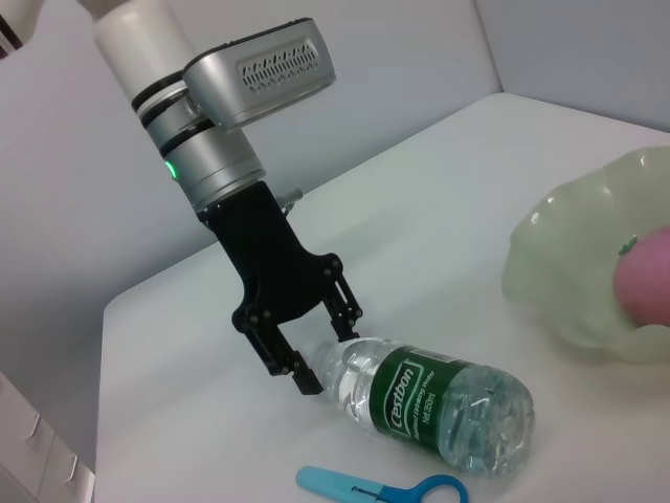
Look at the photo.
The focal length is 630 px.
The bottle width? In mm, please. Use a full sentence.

From the image, the width of the bottle is estimated at 54 millimeters.

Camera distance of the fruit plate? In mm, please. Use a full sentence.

Looking through the camera, the fruit plate is about 476 millimeters away.

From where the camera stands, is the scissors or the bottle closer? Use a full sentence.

In the depth comparison of the scissors and the bottle, the closer one is the bottle.

